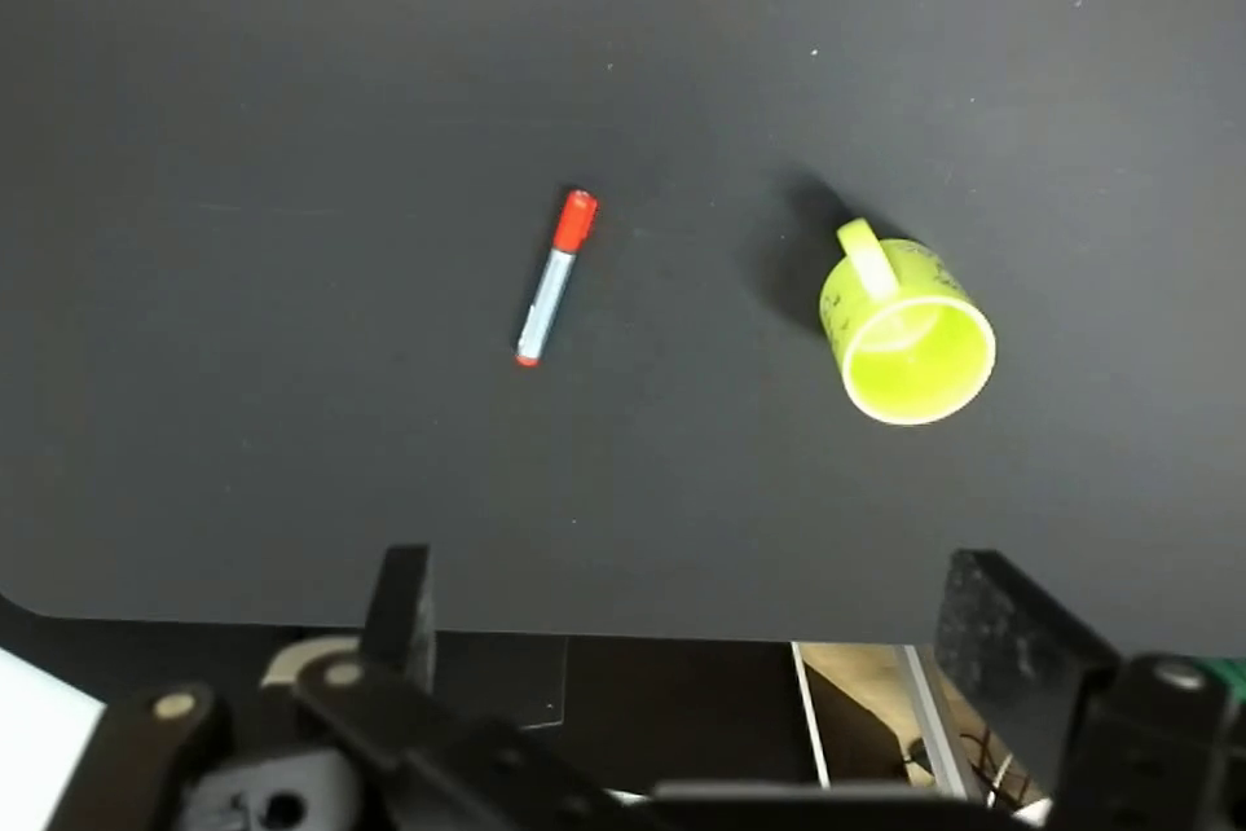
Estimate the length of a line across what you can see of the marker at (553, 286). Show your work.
Actual size: about 13.3 cm
Endpoints: (527, 365), (585, 192)
Size in pixels = sqrt((585 - 527)^2 + (365 - 192)^2) = 182 px
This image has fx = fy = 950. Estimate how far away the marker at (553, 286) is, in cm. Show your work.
Depth = focal length * actual size / size in pixels = 950 * 13.3 / 182 = 69.4 cm
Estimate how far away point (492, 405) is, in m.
0.736
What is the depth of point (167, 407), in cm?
76.5
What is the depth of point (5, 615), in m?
1.152
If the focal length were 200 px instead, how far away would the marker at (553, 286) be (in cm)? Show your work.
Depth = focal length * actual size / size in pixels = 200 * 13.3 / 182 = 14.6 cm
